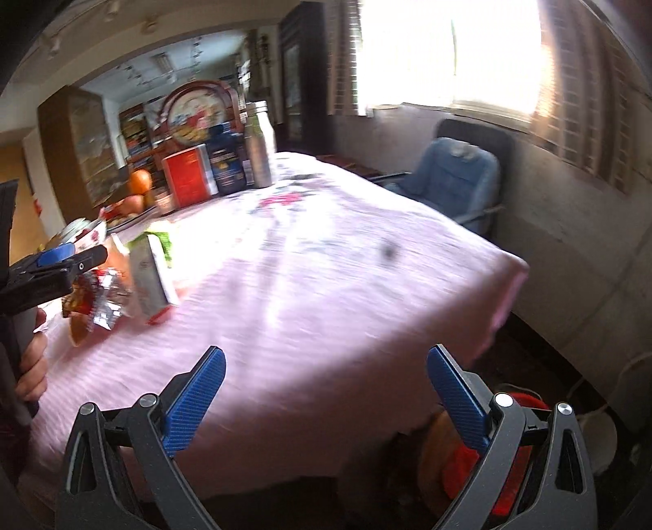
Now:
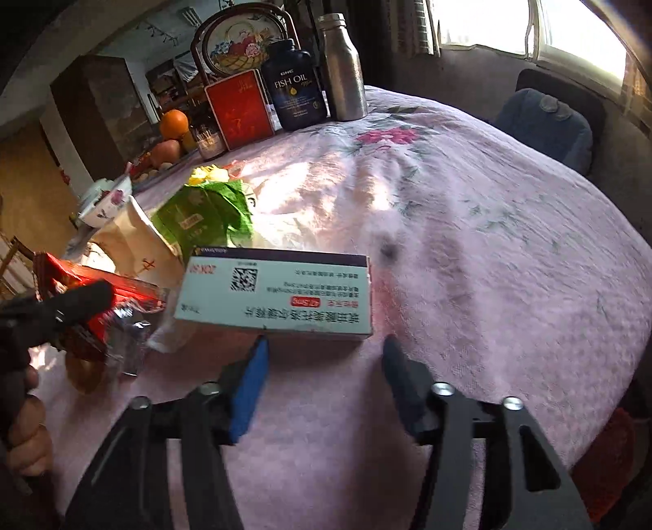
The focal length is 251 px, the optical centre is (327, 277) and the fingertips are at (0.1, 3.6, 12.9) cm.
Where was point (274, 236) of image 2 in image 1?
[183, 262]
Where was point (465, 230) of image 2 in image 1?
[289, 254]
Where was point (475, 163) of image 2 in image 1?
[327, 212]
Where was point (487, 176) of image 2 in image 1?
[331, 220]
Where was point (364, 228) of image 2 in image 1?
[231, 257]
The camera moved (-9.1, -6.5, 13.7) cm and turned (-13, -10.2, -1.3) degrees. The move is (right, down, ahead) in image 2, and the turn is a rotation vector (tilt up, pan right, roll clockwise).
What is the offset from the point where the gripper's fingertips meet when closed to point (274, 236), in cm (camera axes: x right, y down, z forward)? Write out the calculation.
Match in image 1: (183, 262)
Lens distortion: too large to triangulate
Depth by eye: about 15.9 cm
Right of the camera = (x - centre x) * depth / focal length = (274 - 327) * 15.9 / 251 = -3.4 cm
Down from the camera = (y - centre y) * depth / focal length = (236 - 277) * 15.9 / 251 = -2.6 cm
From the fingertips = (right, down, depth) - fingertips = (-3.4, -2.6, 15.9) - (0.1, 3.6, 12.9) = (-3.5, -6.2, 3.0) cm
Is that point where the fingertips would close? no
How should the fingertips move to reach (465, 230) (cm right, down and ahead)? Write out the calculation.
Match in image 1: (289, 254)
Lens distortion: too large to triangulate
Depth by eye: about 15.9 cm
Right of the camera: about 9.9 cm
Down from the camera: about -3.4 cm
From the fingertips = (right, down, depth) - fingertips = (9.9, -3.4, 15.9) - (0.1, 3.6, 12.9) = (9.8, -7.0, 3.0) cm
Is that point where the fingertips would close? no
